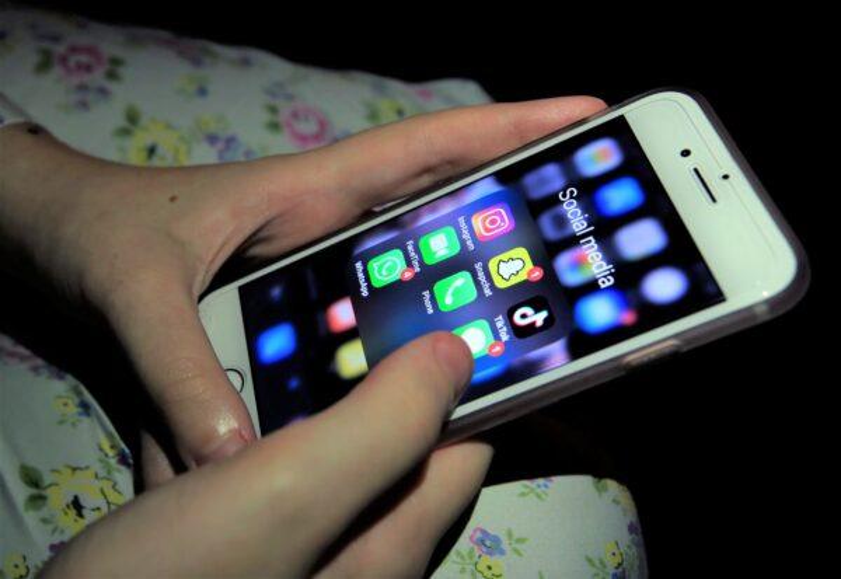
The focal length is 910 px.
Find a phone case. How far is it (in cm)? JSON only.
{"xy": [658, 348], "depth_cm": 20.1}
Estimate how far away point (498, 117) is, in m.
0.250
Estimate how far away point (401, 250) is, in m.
0.238
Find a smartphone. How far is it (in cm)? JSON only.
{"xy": [523, 271], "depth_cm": 22.3}
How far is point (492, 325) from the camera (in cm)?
22.0
